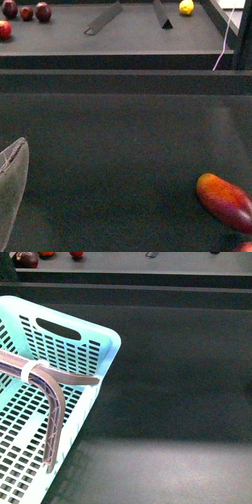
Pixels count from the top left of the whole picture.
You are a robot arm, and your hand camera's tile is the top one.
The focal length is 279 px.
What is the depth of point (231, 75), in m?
0.779
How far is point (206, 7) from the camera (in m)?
1.384
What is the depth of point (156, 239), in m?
0.468
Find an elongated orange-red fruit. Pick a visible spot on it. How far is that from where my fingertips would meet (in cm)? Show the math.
Where the fingertips would meet: at (141, 150), depth ≈ 10.0 cm
Elongated orange-red fruit: at (229, 202), depth ≈ 47.2 cm
Ahead = object depth − fingertip depth = 47.2 − 10.0 = 37.2 cm
Right of the fingertips ≈ 18.0 cm
Down from the fingertips ≈ 17.3 cm
Distance = √(ahead² + right² + down²) = √(37.2² + 18.0² + 17.3²) = 44.8 cm
